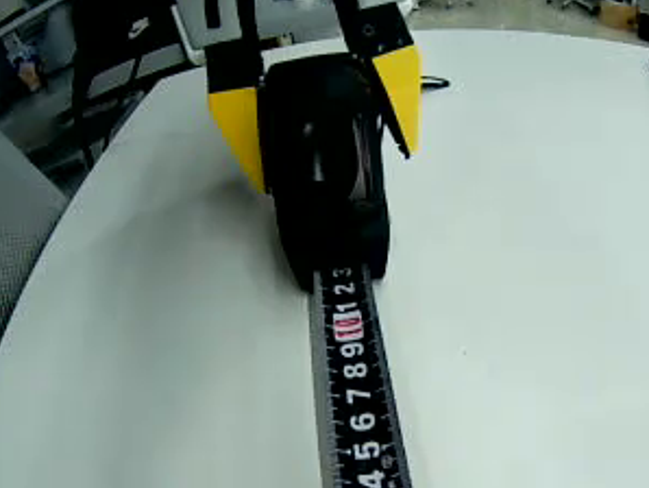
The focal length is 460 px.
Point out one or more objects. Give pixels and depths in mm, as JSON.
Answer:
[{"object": "black tape measure case", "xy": [325, 157], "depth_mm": 165}, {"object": "numbered blade", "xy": [366, 452], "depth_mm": 129}]

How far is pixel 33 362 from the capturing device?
0.199 m

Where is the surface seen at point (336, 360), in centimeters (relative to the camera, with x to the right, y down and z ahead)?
(0.4, 4.0, 15.5)

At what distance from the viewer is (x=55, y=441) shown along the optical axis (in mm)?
161

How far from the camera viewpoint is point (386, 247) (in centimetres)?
18.6

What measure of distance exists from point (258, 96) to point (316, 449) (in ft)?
0.454

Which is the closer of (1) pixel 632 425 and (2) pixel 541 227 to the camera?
(1) pixel 632 425

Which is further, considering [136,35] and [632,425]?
[136,35]

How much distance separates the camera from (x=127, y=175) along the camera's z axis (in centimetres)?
33.3

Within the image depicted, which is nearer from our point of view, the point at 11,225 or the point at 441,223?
the point at 441,223

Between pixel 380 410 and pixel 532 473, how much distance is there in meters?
0.054

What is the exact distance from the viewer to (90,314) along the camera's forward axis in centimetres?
21.7

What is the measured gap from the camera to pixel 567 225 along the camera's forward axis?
21.2 cm

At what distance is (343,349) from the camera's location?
15.9 centimetres

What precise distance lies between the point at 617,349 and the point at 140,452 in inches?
7.44

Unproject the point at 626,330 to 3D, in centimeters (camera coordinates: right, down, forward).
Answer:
(12.3, 2.9, 15.8)

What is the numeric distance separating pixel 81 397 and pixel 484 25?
13.201 feet

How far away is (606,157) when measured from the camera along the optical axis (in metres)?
0.261
